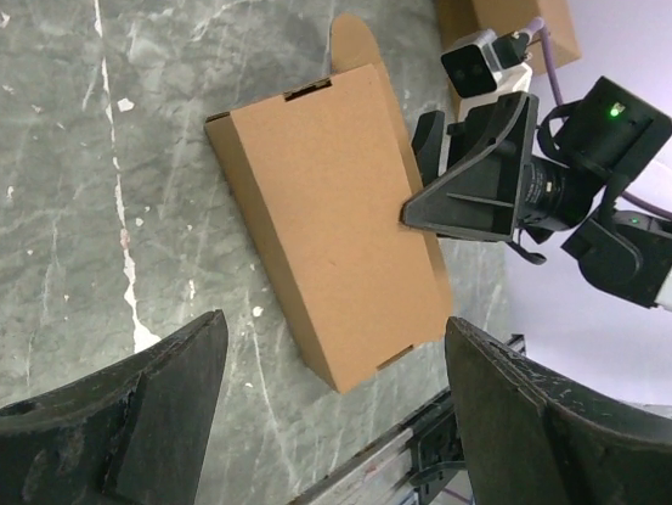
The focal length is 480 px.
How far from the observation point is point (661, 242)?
1.129ft

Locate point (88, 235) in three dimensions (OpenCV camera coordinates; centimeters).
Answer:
(-11.8, -0.8, 22.6)

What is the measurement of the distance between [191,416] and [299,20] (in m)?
0.33

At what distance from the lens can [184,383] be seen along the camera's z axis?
113mm

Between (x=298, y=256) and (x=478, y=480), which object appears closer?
(x=478, y=480)

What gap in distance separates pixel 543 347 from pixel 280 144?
644 millimetres

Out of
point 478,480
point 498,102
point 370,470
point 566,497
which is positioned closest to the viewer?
point 566,497

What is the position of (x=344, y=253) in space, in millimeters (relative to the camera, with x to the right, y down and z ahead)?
(5, 1, 286)

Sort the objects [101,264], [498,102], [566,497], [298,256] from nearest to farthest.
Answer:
1. [566,497]
2. [101,264]
3. [298,256]
4. [498,102]

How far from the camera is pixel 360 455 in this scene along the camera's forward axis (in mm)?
392

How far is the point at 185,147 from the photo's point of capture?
273 mm

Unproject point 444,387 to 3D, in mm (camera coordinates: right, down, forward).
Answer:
(120, 149, 520)

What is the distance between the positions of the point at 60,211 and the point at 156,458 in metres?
0.16

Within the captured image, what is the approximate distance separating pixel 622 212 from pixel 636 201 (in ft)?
0.45

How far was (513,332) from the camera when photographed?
769mm

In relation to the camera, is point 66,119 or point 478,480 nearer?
point 478,480

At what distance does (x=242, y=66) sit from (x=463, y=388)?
26.4cm

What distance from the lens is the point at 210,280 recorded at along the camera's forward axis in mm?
281

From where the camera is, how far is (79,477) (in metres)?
0.07

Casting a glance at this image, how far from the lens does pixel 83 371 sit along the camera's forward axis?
21.9 cm

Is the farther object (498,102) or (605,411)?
(498,102)

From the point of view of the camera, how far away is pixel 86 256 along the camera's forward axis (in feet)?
0.74

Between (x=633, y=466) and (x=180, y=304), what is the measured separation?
0.790 feet
